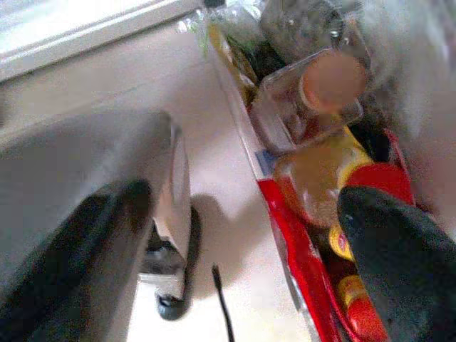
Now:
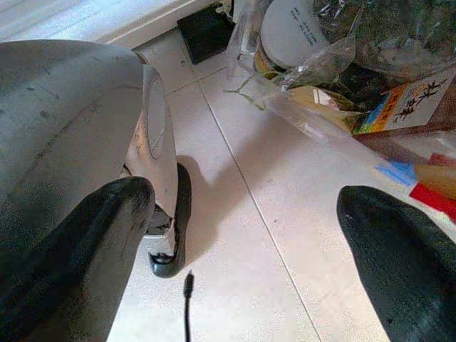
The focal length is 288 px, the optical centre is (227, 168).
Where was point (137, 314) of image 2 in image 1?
hidden
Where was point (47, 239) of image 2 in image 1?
on the gripper
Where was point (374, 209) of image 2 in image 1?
on the gripper
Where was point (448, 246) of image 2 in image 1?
on the gripper
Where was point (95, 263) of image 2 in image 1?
on the gripper
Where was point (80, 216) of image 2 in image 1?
on the gripper
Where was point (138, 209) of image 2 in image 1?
on the gripper
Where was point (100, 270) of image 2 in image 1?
on the gripper
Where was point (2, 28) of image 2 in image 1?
out of view
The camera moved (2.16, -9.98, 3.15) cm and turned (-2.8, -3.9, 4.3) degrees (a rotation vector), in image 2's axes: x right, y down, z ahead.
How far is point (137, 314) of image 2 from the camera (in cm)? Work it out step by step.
Match in image 1: hidden, so can't triangulate
Estimated depth ~ 54.5 cm
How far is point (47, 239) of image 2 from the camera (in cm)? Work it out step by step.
Match in image 1: it moves with the camera, so can't triangulate
Estimated depth ~ 6.5 cm
